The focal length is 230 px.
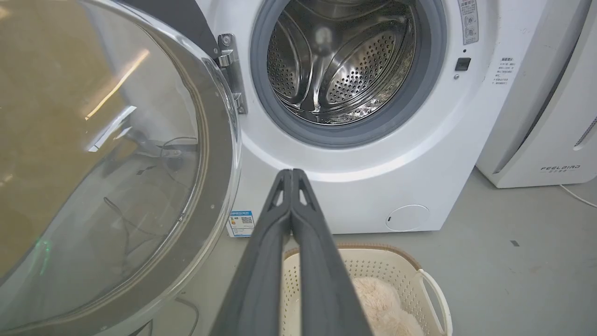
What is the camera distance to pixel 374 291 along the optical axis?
36.3 cm

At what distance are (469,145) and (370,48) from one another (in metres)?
0.408

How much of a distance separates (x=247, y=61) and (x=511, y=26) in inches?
17.12

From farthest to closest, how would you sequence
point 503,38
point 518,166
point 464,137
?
point 518,166
point 464,137
point 503,38

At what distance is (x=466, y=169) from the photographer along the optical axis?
511 mm

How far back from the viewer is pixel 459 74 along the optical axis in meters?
0.405

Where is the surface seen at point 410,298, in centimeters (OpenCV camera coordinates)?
(22.1, 26.5, 43.3)

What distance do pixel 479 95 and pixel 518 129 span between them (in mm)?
455

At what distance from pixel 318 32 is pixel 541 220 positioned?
92.1 cm

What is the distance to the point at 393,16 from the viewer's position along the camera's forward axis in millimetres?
615

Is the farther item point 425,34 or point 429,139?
point 429,139

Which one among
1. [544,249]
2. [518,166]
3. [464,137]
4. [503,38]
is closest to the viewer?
[503,38]

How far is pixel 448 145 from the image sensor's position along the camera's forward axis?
1.552 ft

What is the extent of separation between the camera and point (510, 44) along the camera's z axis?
1.164 feet

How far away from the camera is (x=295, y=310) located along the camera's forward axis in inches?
19.22

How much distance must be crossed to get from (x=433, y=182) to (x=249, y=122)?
448mm

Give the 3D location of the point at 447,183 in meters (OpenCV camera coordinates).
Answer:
(0.361, 0.049, 0.536)

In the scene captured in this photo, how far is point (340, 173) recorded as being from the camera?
537 mm

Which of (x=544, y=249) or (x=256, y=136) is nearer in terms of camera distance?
(x=256, y=136)

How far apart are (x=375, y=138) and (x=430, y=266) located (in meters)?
0.392

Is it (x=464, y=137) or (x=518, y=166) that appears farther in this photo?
(x=518, y=166)

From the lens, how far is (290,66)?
0.758m

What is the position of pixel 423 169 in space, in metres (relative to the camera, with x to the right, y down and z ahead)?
(0.288, 0.016, 0.512)
